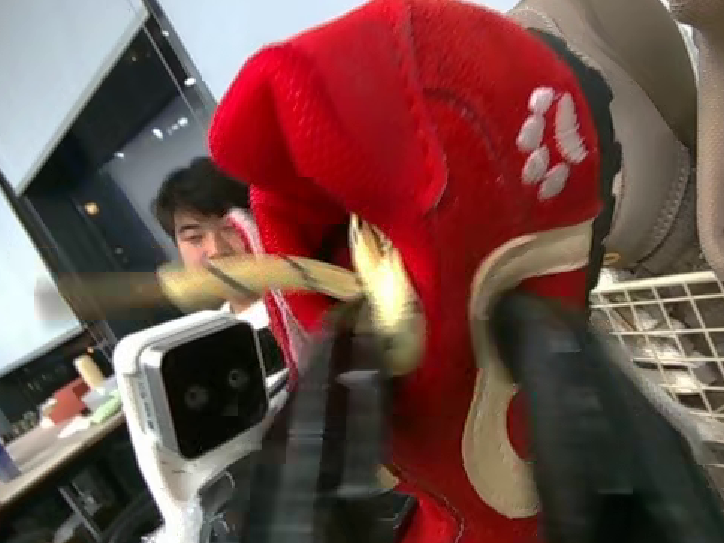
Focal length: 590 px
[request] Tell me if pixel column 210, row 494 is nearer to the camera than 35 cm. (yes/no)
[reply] Yes.
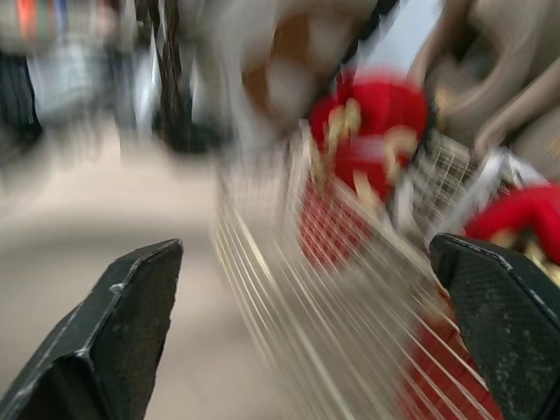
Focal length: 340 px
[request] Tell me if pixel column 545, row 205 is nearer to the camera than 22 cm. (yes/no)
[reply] Yes.
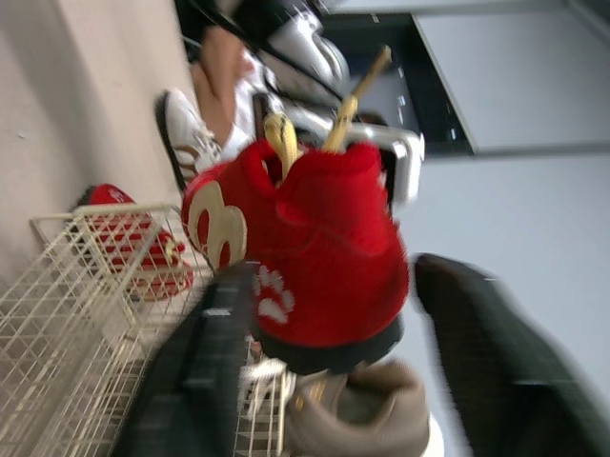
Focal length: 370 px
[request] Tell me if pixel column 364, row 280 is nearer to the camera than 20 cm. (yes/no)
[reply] Yes.
